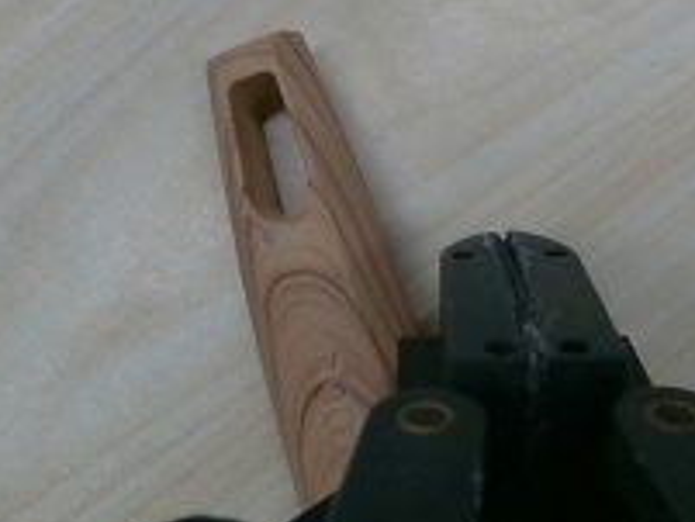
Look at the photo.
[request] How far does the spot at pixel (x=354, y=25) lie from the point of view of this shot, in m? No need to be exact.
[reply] The camera sees the spot at pixel (x=354, y=25) at a depth of 0.13 m.
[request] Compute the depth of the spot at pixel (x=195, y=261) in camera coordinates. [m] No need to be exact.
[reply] The z-distance from the camera to the spot at pixel (x=195, y=261) is 0.13 m.
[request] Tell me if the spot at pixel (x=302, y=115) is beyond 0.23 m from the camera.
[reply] No.
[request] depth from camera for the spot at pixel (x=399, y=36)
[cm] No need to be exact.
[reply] The spot at pixel (x=399, y=36) is at a depth of 12 cm.
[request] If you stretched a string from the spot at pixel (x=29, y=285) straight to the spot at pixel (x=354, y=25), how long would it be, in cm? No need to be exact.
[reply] A string stretched from the spot at pixel (x=29, y=285) to the spot at pixel (x=354, y=25) would measure 7 cm.
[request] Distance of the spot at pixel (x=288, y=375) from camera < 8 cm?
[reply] No.
